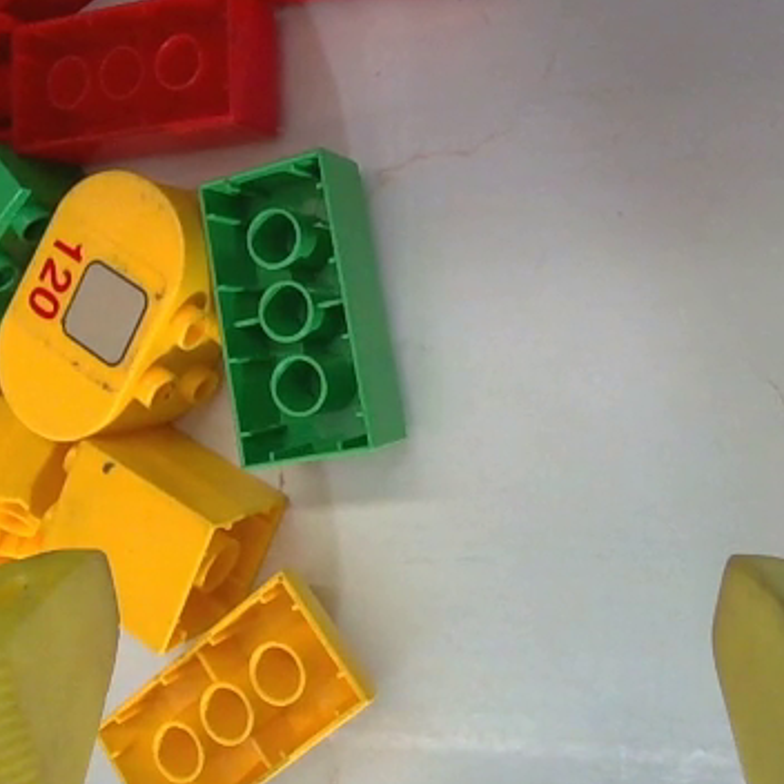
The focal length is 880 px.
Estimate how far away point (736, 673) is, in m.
0.090
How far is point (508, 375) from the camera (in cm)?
19.0
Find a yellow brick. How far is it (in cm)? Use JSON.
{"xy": [232, 696], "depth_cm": 18.8}
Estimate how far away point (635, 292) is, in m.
0.181
